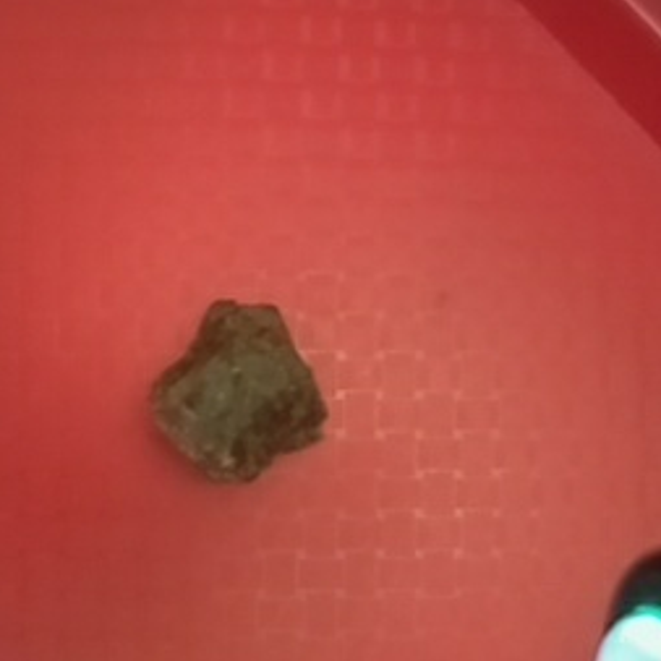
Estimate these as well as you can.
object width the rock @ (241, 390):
3 cm
